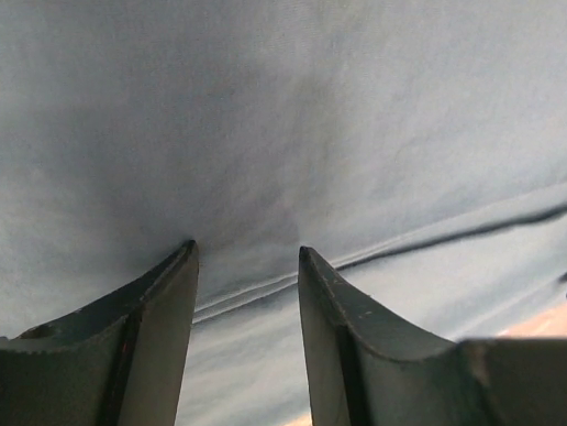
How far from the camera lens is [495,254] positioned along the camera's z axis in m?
0.228

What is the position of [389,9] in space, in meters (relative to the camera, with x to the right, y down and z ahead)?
(0.031, -0.060, 0.126)

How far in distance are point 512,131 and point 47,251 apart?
0.584ft

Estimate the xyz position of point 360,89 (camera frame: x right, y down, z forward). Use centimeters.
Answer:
(2.5, -4.0, 14.1)

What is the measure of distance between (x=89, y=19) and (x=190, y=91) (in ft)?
0.101

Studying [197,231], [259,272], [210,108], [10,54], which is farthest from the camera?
[259,272]

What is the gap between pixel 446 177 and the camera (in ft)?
0.584

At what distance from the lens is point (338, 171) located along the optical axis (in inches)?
6.20

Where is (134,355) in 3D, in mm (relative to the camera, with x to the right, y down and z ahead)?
(-28, 27, 81)

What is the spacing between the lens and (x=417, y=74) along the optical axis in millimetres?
144

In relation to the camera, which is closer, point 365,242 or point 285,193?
point 285,193

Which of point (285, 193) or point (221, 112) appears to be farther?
point (285, 193)

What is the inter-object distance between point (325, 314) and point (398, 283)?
133 millimetres

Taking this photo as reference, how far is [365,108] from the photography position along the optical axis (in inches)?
5.73

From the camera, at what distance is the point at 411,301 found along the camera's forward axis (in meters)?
0.228

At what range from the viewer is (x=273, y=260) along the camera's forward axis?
0.568ft

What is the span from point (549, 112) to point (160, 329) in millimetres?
172

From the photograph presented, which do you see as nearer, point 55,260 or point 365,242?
point 55,260

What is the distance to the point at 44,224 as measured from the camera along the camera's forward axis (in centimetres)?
12.2

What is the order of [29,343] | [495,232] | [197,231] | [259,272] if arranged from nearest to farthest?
[29,343]
[197,231]
[259,272]
[495,232]

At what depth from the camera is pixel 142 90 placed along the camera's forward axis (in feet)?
0.369

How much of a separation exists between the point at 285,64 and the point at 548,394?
110mm

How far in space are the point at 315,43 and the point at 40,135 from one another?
80mm
